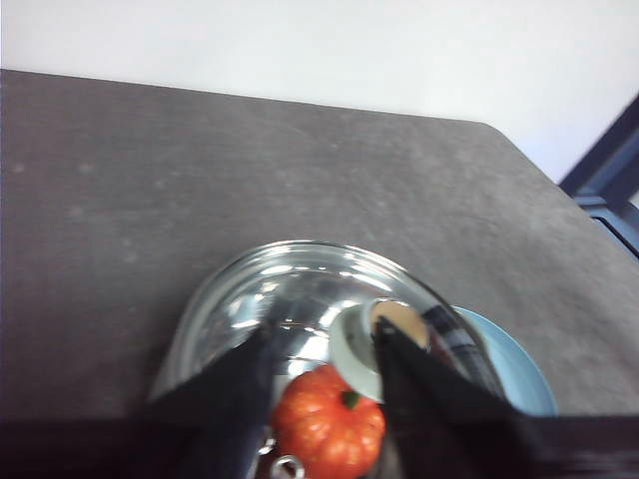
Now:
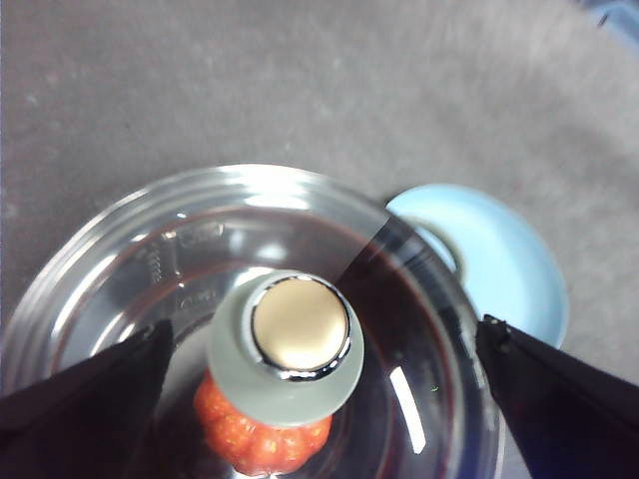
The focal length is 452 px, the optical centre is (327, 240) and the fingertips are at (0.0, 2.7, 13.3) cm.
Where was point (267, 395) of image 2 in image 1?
[367, 368]
